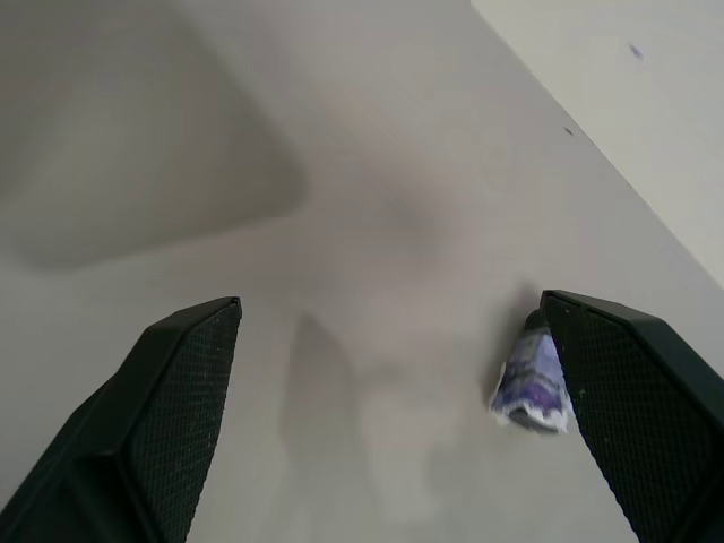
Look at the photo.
Input: Distance of the spot at [53, 458] from the lens? Measure in cm.
Output: 5.6cm.
Input: closer one? the spot at [647, 458] / the spot at [577, 141]
Output: The spot at [647, 458].
Input: which is deeper the spot at [336, 464] or the spot at [175, 496]
Output: The spot at [336, 464].
Input: How far away does the spot at [474, 310] sit from the point where this was shot? Measure in cm.
Output: 16.8cm.
Input: Give the 3D distance separating the spot at [494, 299] and the spot at [336, 464]. Measure in cm.
Output: 8.4cm.
Input: I'm wondering how far the spot at [577, 141] is from the spot at [647, 458]. Measure in cm.
Output: 18.4cm.
Input: So how far is the spot at [53, 458] from the spot at [175, 496]? Measure in cm.
Output: 1.9cm.
